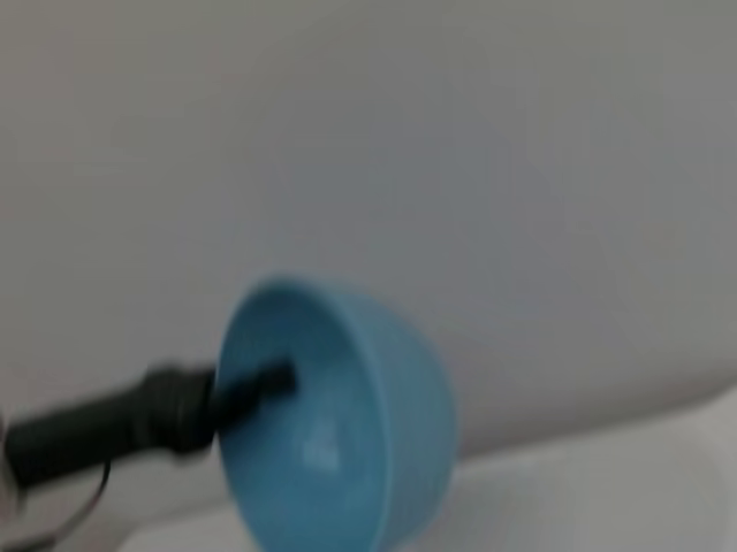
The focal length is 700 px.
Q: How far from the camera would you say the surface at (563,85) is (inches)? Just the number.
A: 15.1
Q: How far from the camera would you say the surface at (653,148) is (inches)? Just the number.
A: 15.4
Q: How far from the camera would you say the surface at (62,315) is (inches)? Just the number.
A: 26.1
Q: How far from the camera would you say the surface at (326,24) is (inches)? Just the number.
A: 15.9
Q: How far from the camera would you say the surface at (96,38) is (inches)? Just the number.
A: 17.7
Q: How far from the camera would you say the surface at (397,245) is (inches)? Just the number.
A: 19.2
